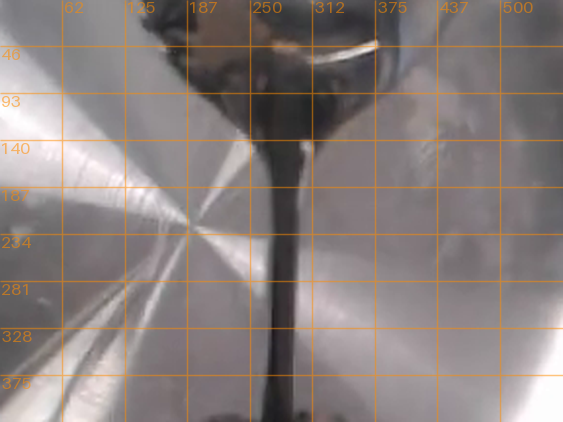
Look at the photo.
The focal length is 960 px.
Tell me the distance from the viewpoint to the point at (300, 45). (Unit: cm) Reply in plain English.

The point at (300, 45) sits 9.8 cm from the camera.

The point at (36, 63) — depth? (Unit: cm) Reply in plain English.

The distance between the camera and the point at (36, 63) comes out to 23.3 cm.

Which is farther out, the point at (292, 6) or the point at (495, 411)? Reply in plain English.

Of the point at (292, 6) and the point at (495, 411), the one with the larger depth is the point at (495, 411).

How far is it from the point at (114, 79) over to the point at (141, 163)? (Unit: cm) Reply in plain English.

The point at (141, 163) lies at a distance from the point at (114, 79) of about 2.2 cm.

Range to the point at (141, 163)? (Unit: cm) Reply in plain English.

The point at (141, 163) sits 24.1 cm from the camera.

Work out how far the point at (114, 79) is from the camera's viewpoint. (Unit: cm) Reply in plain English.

The distance between the camera and the point at (114, 79) comes out to 24.0 cm.

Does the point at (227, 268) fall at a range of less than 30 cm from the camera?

yes

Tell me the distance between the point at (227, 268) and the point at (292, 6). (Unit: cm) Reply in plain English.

The distance separating the point at (227, 268) and the point at (292, 6) is roughly 15.6 cm.

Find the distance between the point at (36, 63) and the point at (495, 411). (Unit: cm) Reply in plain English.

Going straight from the point at (36, 63) to the point at (495, 411) covers 15.5 cm.

